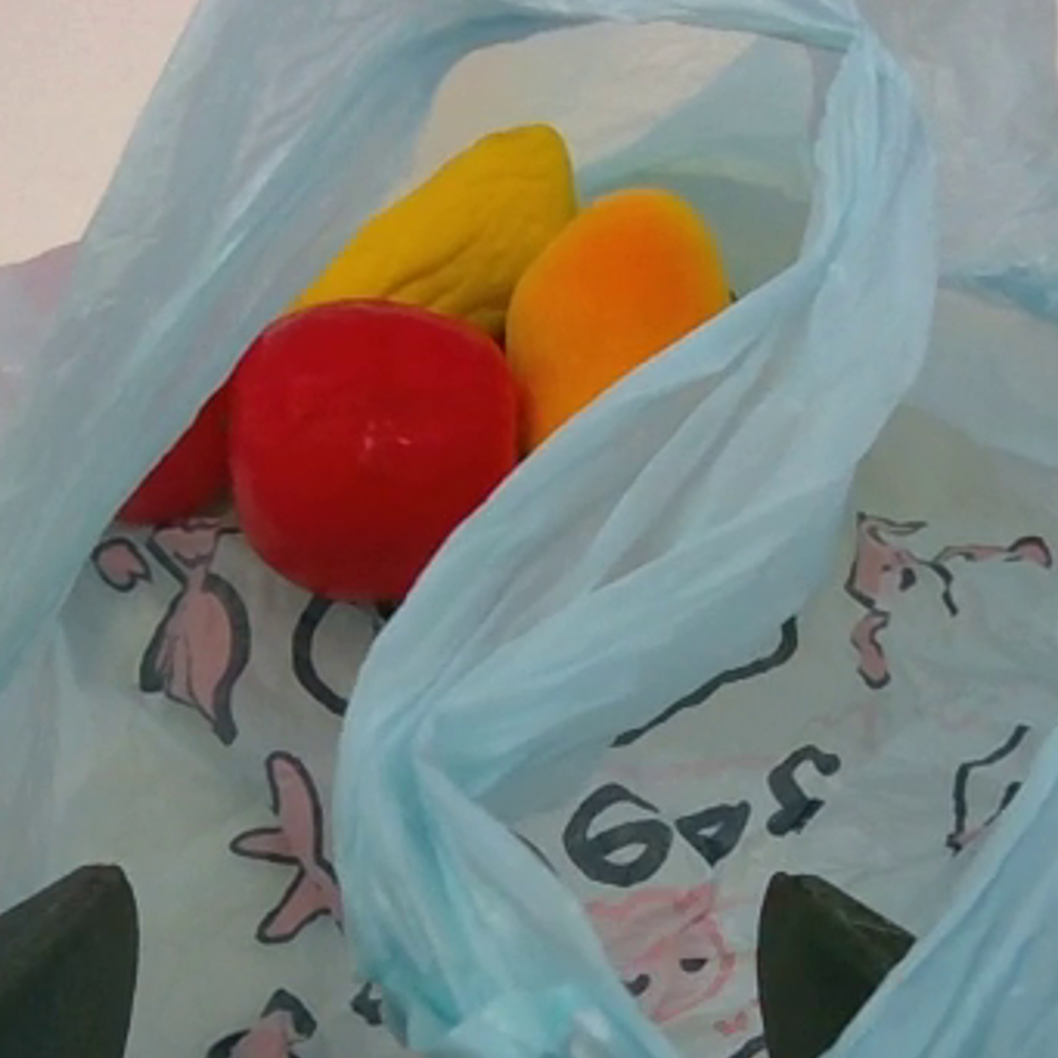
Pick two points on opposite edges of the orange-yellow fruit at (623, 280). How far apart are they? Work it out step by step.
Physical size ≈ 6.4 cm
Edge pixels: (511, 363), (702, 223)
Apparent size = √((702 − 511)² + (363 − 223)²) = 237 px
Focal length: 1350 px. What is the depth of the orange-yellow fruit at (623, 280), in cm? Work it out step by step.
Depth = focal length × physical size / apparent size = 1350 × 6.4 / 237 = 36.5 cm
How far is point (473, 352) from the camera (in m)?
0.344
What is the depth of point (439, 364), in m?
0.337
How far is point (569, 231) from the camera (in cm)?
37.4
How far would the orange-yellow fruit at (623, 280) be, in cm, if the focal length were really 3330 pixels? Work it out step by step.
Depth = focal length × physical size / apparent size = 3330 × 6.4 / 237 = 89.9 cm
